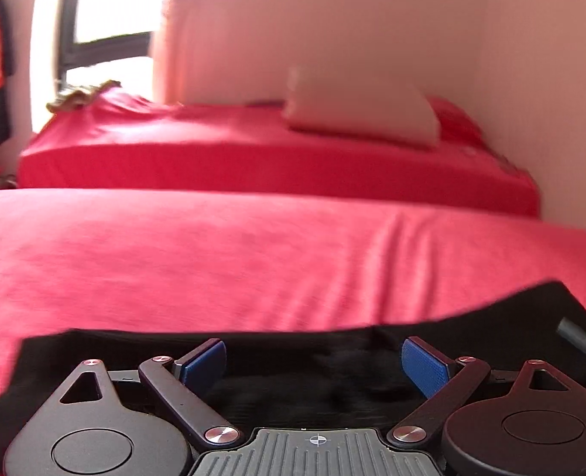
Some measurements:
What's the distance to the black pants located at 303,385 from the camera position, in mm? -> I'd say 193 mm.
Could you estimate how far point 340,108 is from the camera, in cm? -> That's 90.0 cm.
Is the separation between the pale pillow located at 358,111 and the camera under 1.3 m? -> Yes
